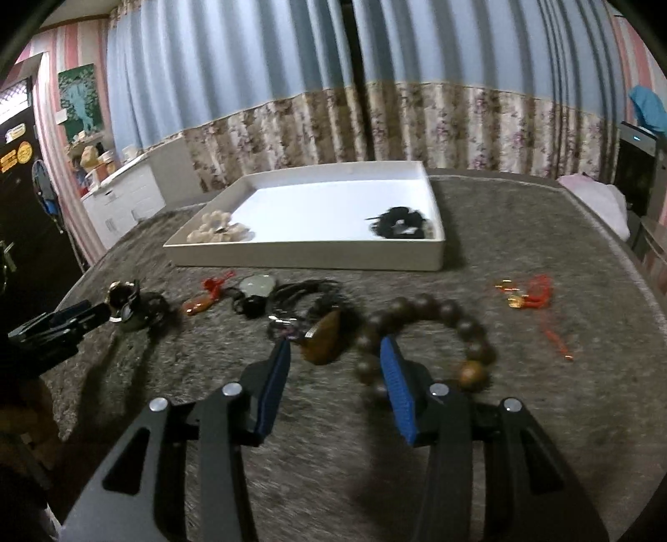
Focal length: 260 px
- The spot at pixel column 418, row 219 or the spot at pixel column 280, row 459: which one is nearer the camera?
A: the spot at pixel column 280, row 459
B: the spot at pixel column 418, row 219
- A
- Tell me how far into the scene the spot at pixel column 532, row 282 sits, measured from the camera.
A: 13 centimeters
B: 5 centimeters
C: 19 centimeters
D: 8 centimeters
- C
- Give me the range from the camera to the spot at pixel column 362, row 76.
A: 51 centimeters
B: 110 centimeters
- B
